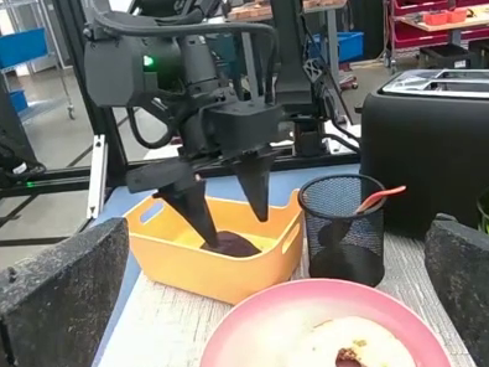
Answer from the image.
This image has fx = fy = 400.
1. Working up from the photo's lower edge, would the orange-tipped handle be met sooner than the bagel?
no
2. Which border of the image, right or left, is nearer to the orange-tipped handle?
right
